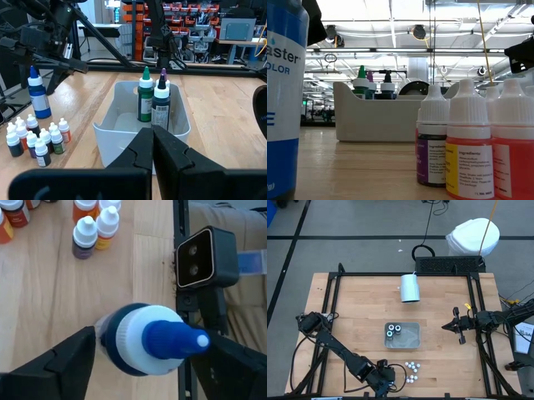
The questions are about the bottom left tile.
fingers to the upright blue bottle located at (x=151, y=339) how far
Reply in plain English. roughly 4.4 cm
